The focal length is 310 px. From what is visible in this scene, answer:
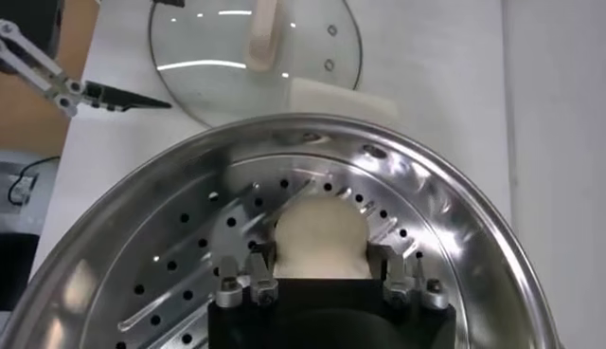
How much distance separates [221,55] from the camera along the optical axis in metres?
0.400

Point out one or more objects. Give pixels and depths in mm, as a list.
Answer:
- bun (320, 237): 228 mm

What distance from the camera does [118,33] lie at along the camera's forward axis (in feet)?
1.259

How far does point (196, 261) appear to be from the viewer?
247 mm

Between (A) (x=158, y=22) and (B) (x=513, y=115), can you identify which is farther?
(B) (x=513, y=115)

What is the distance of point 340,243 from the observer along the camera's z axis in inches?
8.94

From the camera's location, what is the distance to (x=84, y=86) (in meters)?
0.223

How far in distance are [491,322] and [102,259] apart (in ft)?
0.900

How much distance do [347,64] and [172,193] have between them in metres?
0.295

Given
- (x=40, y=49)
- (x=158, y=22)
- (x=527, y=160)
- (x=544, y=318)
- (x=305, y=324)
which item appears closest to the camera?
(x=305, y=324)

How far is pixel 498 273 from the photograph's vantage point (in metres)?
0.193

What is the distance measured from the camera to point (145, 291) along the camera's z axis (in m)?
0.211

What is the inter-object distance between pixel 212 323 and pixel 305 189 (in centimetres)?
14.6

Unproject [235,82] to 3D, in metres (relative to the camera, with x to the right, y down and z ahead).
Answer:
(-0.091, -0.119, 0.396)

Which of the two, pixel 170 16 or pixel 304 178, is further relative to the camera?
pixel 170 16

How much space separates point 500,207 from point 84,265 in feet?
1.612

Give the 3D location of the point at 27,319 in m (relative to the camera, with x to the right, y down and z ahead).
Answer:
(-0.174, 0.089, 0.193)

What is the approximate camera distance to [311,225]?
0.231 meters
